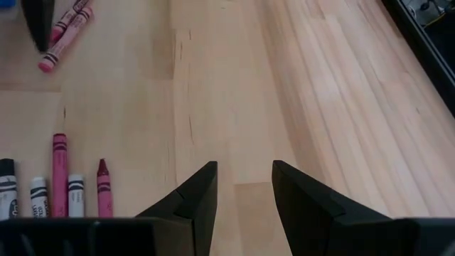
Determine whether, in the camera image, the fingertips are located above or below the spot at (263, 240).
above
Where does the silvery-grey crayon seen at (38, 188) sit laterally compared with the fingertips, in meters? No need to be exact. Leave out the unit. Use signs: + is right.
-0.13
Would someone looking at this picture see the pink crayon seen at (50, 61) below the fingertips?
no
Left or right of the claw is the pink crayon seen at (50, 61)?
left
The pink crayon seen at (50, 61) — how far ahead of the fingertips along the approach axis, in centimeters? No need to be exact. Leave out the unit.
10
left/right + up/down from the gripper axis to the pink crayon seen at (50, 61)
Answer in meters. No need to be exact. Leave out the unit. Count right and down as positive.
-0.16, -0.04
